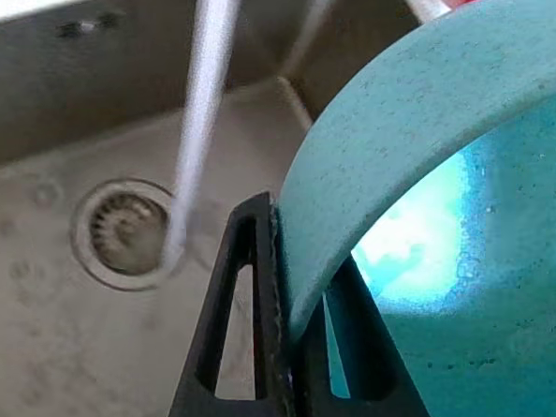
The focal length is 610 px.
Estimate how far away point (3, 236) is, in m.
0.58
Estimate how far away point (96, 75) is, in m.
0.54
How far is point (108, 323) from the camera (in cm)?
57.5
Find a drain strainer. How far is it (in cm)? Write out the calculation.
Position in the image: (118, 230)
Edge pixels: (114, 288), (124, 179)
Size in pixels = √((124 − 114)² + (288 − 179)²) = 109 px
True size ≈ 11.4 cm
Distance from the camera = focal length × true size / size in pixels = 610 × 11.4 / 109 = 63.8 cm
